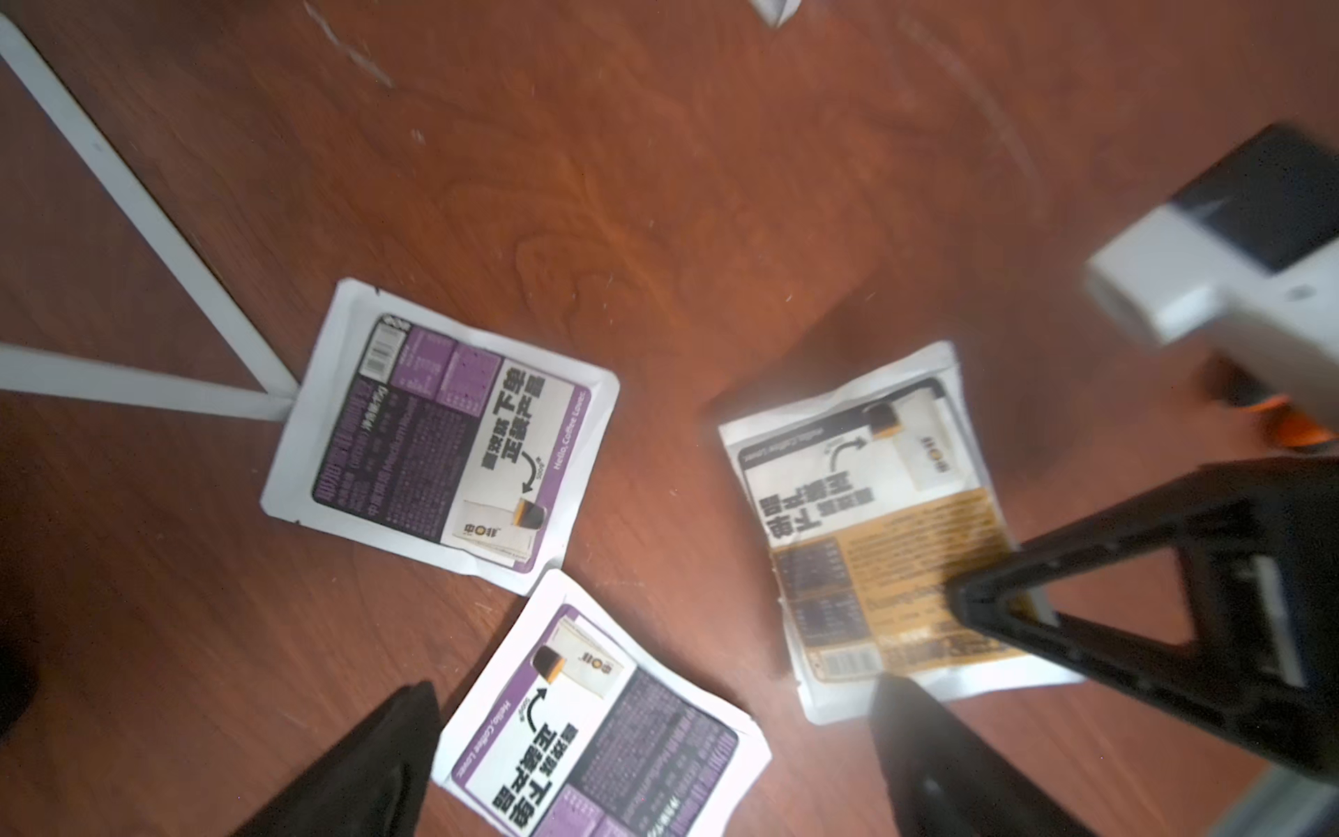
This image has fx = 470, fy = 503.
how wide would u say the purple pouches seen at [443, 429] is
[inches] approx. 4.9 in
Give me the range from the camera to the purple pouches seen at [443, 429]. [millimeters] approx. 201 mm
